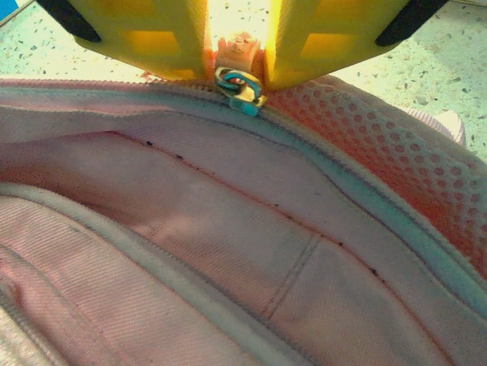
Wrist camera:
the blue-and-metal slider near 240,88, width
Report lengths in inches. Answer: 0.6 in
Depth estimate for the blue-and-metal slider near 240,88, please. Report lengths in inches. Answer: 3.2 in
